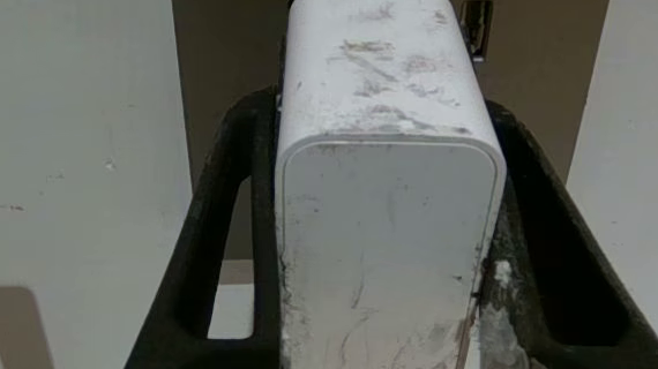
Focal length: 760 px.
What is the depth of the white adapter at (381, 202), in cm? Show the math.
Real size ≈ 3.0 cm
Edges: (276, 202), (499, 202)
Size in pixels = 499 - 276 = 223 px
Distance = focal length * real size / size in pixels = 760 * 3.0 / 223 = 10.2 cm
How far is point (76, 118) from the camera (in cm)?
16.7
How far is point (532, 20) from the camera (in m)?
0.146
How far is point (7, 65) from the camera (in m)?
0.160
